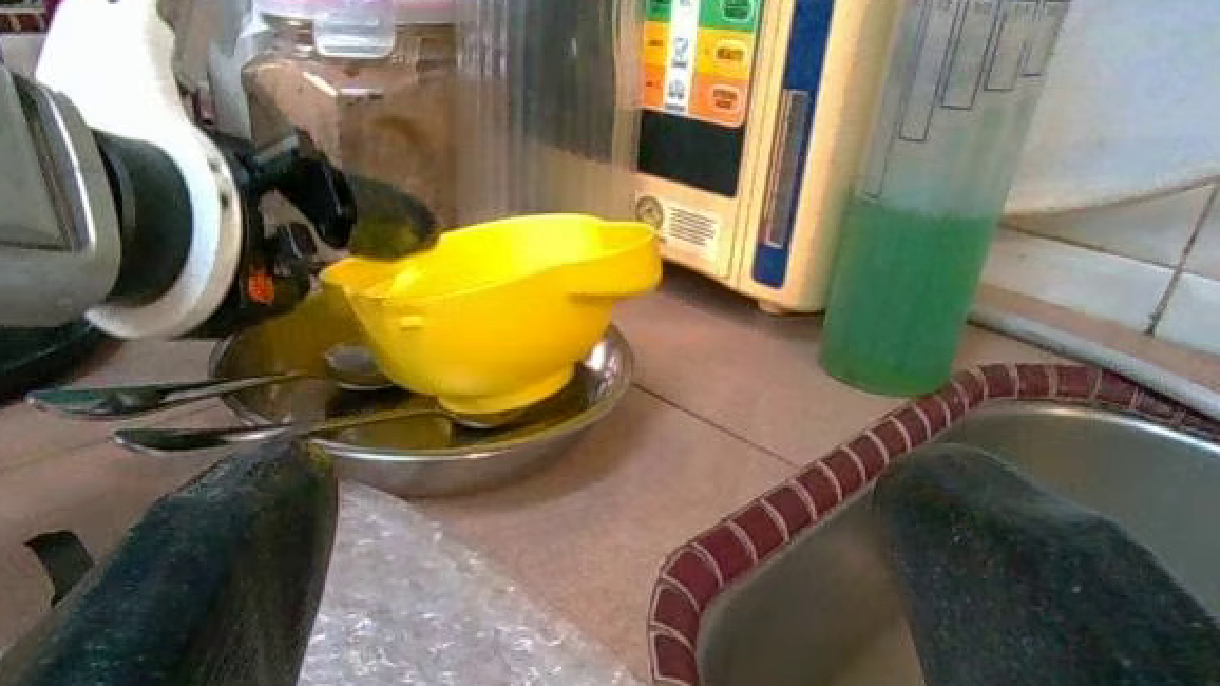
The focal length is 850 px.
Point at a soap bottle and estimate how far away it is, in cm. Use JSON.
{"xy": [982, 9], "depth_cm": 29.6}
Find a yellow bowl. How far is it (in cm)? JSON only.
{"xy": [482, 321], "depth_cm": 28.5}
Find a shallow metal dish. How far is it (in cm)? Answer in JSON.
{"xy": [429, 454], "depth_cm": 27.0}
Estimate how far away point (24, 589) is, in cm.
24.5
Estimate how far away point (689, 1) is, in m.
0.384
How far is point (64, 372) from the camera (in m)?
0.356
